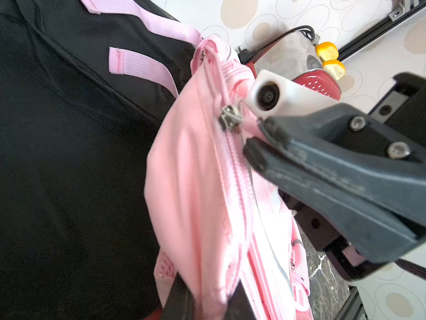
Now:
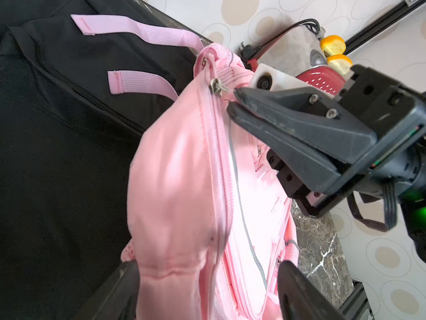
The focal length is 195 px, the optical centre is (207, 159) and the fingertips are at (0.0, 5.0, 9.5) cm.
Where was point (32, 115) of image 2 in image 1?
[27, 85]
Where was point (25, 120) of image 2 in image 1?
[20, 88]
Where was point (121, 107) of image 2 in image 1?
[123, 89]
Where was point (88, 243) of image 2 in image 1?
[90, 230]
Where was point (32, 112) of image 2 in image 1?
[28, 81]
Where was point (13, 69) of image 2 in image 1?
[8, 33]
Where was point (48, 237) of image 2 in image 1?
[48, 223]
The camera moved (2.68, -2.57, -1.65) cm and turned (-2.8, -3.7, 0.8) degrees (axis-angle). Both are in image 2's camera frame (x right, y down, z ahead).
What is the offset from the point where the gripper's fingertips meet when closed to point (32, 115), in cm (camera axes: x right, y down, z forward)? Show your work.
Match in image 1: (27, 85)
Lens distortion: small
Without the rotation = (27, 85) rotated by (2.8, 3.7, -0.8) degrees = (45, 81)
Disparity in y = 81 - 115 = -34 px
Pixels from centre = 81 - 159 = -78 px
Depth = (focal length * move down - pixels from centre * move ahead) / disparity = (195 * (-2.57) - (-78) * (-1.65)) / (-34) = (-501.15 - 128.7) / (-34) = -629.85 / (-34) = 18.5 cm
Right of the camera ~ -16.7 cm
Down from the camera ~ -3.9 cm
From the fingertips = (right, down, depth) - fingertips = (-16.7, -3.9, 18.5) - (0.0, 5.0, 9.5) = (-16.7, -8.9, 9.0) cm
If I closed now, would that point be between the fingertips? no
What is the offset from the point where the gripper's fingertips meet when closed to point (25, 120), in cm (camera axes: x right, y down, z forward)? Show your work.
Match in image 1: (20, 88)
Lens distortion: small
Without the rotation = (20, 88) rotated by (2.8, 3.7, -0.8) degrees = (39, 84)
Disparity in y = 84 - 120 = -36 px
Pixels from centre = 84 - 159 = -75 px
Depth = (focal length * move down - pixels from centre * move ahead) / disparity = (195 * (-2.57) - (-75) * (-1.65)) / (-36) = (-501.15 - 123.75) / (-36) = -624.9 / (-36) = 17.4 cm
Right of the camera ~ -16.3 cm
Down from the camera ~ -3.3 cm
From the fingertips = (right, down, depth) - fingertips = (-16.3, -3.3, 17.4) - (0.0, 5.0, 9.5) = (-16.3, -8.3, 7.9) cm
If I closed now, would that point be between the fingertips? no
